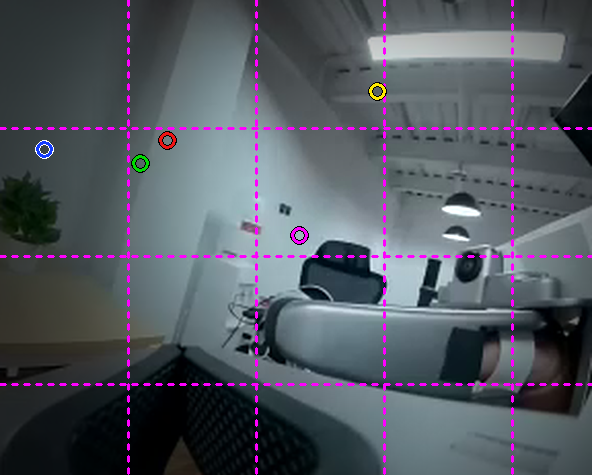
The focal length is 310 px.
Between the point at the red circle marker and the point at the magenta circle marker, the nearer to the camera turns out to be the point at the red circle marker.
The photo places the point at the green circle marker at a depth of one hundred thirty-three centimetres.
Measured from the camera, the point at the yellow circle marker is three hundred fourteen centimetres away.
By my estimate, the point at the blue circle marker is one hundred two centimetres from the camera.
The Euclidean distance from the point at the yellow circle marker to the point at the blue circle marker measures three hundred ten centimetres.
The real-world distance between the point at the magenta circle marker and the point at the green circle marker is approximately two hundred nineteen centimetres.
